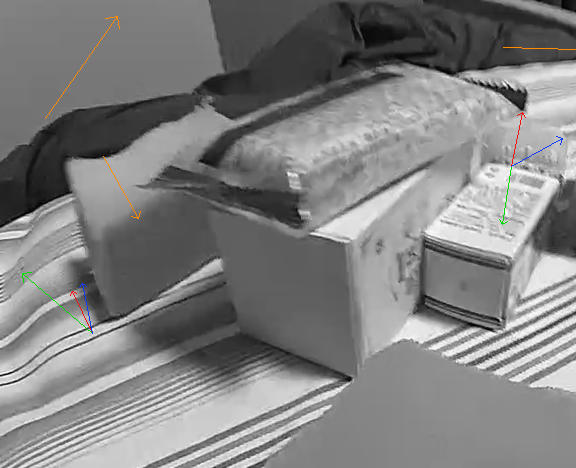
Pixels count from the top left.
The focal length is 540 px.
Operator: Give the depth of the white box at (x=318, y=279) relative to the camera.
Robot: 143 millimeters
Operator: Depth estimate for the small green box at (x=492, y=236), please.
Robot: 161 millimeters
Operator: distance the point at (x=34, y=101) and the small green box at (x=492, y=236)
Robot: 781 millimeters
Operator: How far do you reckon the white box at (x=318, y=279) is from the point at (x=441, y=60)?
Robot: 499 millimeters
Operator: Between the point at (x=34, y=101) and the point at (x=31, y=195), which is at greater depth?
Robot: the point at (x=34, y=101)
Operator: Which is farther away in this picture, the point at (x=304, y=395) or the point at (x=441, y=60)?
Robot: the point at (x=441, y=60)
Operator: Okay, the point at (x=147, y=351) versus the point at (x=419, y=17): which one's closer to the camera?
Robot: the point at (x=147, y=351)
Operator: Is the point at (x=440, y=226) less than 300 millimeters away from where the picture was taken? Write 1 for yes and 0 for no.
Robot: 1
